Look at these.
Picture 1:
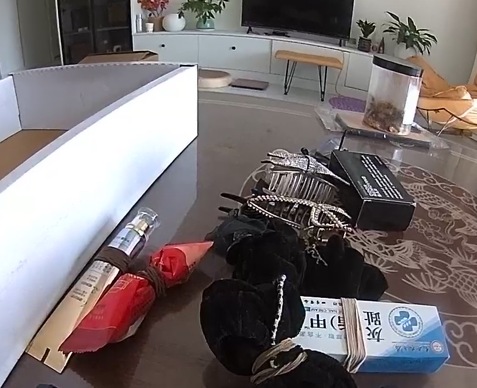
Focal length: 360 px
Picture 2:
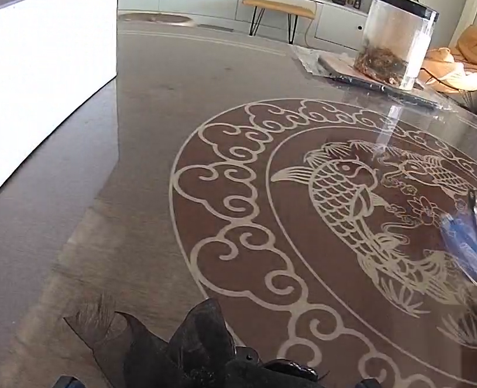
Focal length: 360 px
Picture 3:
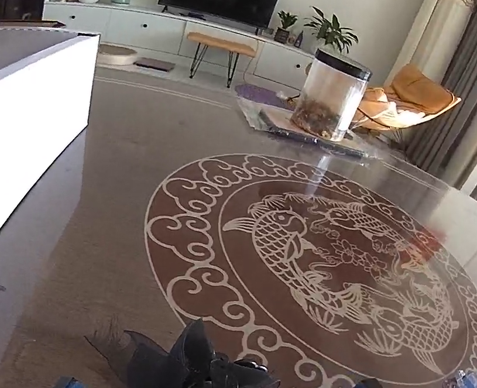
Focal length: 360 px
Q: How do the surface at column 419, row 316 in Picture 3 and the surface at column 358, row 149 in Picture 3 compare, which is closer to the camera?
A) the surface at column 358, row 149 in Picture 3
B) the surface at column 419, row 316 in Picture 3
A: B
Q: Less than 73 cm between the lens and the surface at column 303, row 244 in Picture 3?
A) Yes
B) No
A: A
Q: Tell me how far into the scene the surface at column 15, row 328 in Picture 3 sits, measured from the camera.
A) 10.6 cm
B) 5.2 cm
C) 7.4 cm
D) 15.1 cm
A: D
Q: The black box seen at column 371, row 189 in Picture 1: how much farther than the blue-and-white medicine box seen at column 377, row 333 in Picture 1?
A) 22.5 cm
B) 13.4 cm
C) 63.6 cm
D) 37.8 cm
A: B
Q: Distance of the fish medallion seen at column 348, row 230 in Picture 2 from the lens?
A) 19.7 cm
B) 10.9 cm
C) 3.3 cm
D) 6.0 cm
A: A
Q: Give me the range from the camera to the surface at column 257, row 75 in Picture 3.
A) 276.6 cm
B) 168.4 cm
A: A
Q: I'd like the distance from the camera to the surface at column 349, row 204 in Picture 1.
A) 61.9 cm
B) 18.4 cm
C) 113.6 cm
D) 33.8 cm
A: D
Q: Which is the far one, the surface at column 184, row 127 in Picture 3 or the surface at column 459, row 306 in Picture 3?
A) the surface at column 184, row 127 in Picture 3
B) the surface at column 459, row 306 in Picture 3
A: A
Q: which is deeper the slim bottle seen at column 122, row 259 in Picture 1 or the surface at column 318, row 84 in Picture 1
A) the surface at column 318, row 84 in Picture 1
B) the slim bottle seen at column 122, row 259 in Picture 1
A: A
